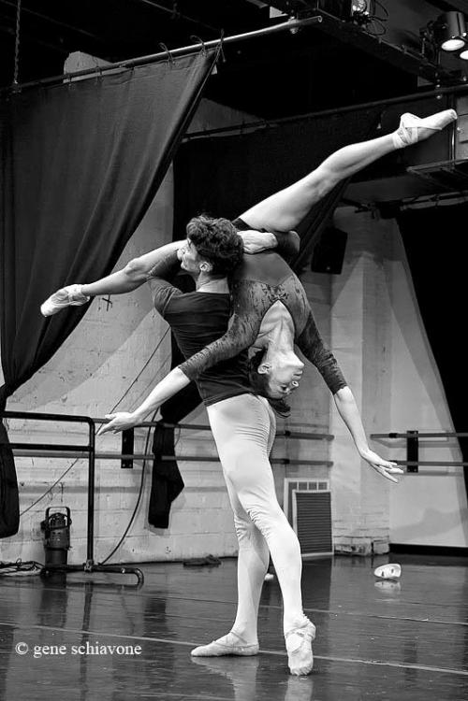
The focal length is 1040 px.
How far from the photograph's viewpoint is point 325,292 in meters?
10.1

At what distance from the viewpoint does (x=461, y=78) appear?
676 cm

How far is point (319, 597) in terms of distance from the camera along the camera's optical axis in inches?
227

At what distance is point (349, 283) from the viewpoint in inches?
395

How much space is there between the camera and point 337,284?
10.1m

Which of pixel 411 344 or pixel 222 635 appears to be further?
pixel 411 344

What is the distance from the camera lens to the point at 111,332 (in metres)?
7.87

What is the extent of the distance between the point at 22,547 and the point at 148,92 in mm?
3190

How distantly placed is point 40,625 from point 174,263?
1.78 meters

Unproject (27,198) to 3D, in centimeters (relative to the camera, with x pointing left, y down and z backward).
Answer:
(123, -91, -624)

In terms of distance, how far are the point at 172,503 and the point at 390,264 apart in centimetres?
351

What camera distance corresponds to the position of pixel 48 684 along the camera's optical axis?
3.09 m

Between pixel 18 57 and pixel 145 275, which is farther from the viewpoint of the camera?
pixel 18 57

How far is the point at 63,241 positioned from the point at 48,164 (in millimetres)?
511

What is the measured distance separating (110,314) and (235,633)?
181 inches

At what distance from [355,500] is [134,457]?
2.85m

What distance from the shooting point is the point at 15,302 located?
6258 mm

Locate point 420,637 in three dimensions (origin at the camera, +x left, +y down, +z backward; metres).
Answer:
(-0.76, 1.18, -4.27)

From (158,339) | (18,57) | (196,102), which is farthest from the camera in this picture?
(158,339)

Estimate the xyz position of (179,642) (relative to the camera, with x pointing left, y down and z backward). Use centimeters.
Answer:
(21, 110, -393)

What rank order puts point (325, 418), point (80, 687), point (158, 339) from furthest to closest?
point (325, 418)
point (158, 339)
point (80, 687)

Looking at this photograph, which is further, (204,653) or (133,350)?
(133,350)

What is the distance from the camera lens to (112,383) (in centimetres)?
785
